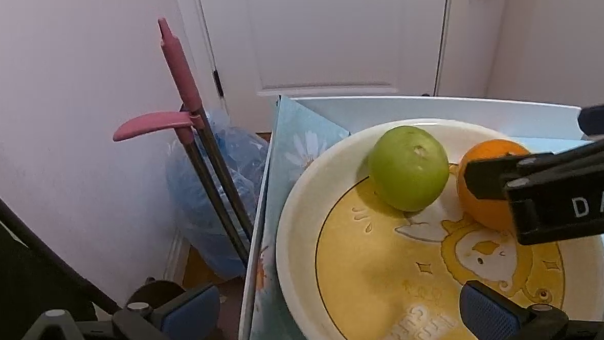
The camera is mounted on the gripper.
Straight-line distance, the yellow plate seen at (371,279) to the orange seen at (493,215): 86mm.
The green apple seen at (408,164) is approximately 51mm in width.
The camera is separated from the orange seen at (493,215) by 224mm.
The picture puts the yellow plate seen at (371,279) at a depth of 226mm.
